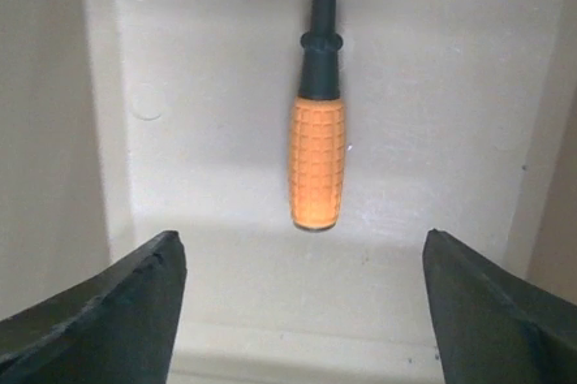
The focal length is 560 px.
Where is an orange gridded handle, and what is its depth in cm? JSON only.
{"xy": [315, 168], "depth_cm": 22.7}
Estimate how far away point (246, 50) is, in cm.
22.7
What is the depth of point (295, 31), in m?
0.22
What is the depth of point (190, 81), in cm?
23.5
